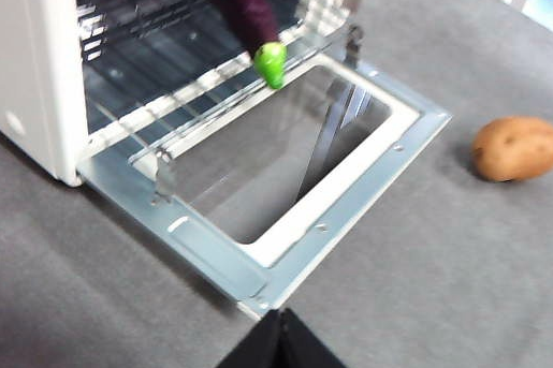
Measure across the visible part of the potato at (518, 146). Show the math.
Physical size: about 6.0 cm
Endpoints: (517, 116), (521, 179)
Size in the image = sqrt((521 - 517)^2 + (179 - 116)^2) = 63 px
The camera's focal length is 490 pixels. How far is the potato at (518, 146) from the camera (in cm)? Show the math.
Distance from the camera = focal length * physical size / size in the image = 490 * 6.0 / 63 = 46.7 cm
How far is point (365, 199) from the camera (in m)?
0.363
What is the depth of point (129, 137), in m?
0.346
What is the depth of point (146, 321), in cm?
31.6
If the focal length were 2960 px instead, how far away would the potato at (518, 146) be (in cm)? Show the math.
Distance from the camera = focal length * physical size / size in the image = 2960 * 6.0 / 63 = 281.9 cm
